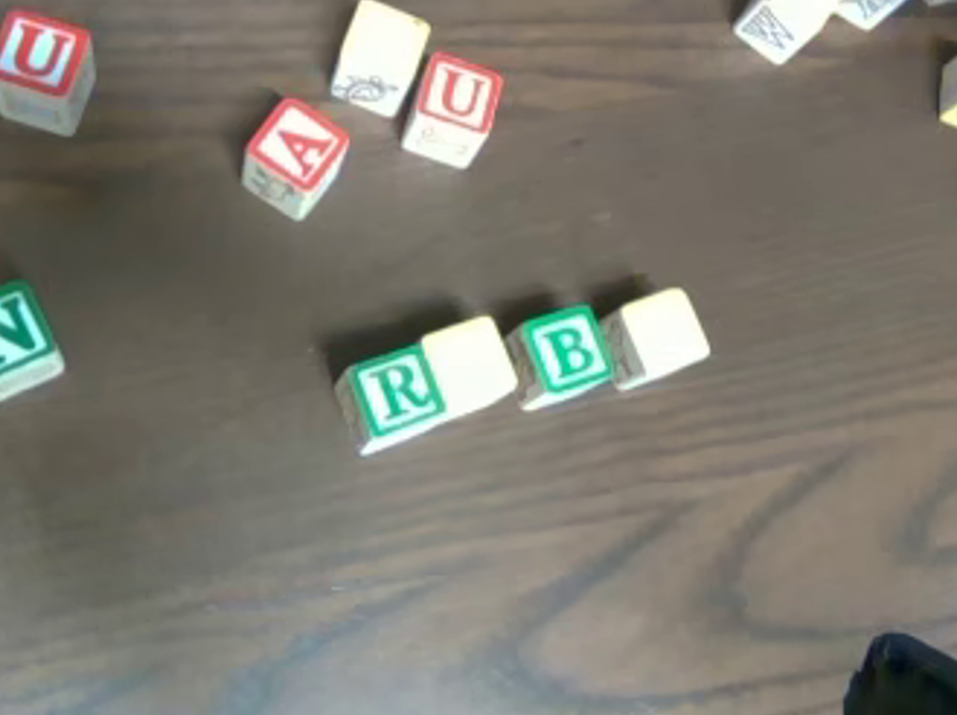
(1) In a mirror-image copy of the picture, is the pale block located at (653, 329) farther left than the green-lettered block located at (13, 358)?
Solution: yes
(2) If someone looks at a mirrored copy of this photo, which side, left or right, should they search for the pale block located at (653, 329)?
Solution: left
